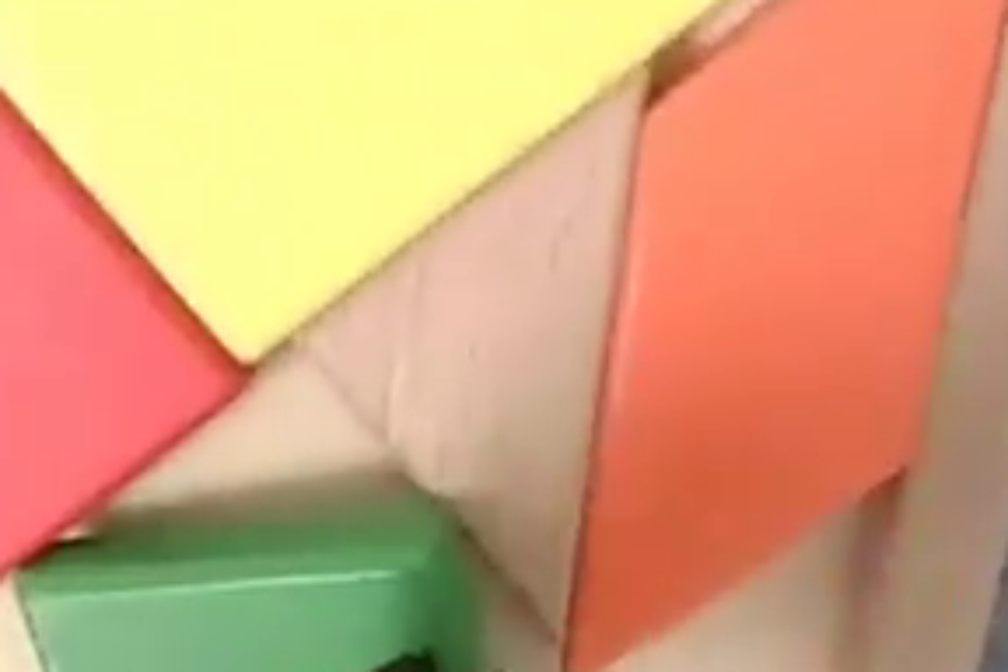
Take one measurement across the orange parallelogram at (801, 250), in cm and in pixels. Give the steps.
True span: about 2.6 cm
Opposite edges: (629, 214), (951, 282)
Span in pixels = sqrt((951 - 629)^2 + (282 - 214)^2) = 329 px
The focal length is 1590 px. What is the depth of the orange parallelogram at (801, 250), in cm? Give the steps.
Depth = focal length * true span / span in pixels = 1590 * 2.6 / 329 = 12.6 cm
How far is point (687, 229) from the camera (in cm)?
12.3
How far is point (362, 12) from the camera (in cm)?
11.8
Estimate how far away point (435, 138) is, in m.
0.120
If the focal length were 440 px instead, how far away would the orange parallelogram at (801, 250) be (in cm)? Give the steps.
Depth = focal length * true span / span in pixels = 440 * 2.6 / 329 = 3.5 cm
